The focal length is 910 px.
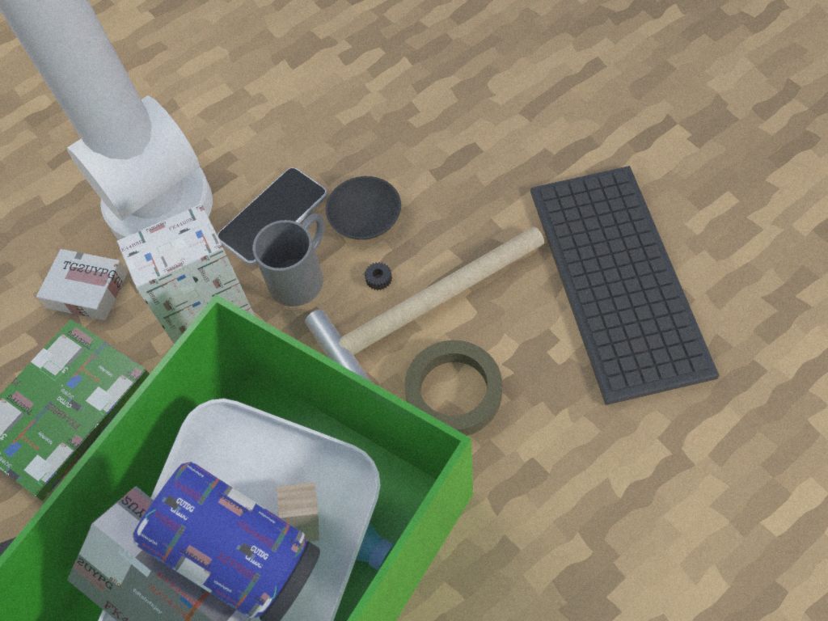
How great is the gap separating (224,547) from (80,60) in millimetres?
521

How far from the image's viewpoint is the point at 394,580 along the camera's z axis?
2.686 feet

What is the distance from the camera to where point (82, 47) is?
92.1cm

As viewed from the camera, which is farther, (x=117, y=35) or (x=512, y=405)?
(x=117, y=35)

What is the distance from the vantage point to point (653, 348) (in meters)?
1.02

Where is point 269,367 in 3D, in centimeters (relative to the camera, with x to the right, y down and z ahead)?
(-15.9, 6.3, 100.1)

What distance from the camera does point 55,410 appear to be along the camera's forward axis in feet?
3.39

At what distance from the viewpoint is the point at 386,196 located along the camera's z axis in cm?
115.4

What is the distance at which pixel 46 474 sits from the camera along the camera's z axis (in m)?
1.00

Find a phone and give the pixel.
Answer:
(271, 207)

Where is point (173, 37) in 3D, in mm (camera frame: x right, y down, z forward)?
(-353, -400, 1331)

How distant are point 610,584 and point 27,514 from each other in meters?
0.63

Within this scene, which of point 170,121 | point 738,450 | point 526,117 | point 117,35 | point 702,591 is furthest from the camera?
point 117,35

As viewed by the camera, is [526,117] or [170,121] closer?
[170,121]

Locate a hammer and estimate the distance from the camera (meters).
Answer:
(416,303), 1.061 meters

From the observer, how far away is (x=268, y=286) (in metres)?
1.08

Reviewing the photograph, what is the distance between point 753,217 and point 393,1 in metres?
0.60

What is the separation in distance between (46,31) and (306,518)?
0.54m

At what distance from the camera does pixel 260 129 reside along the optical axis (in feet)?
4.05
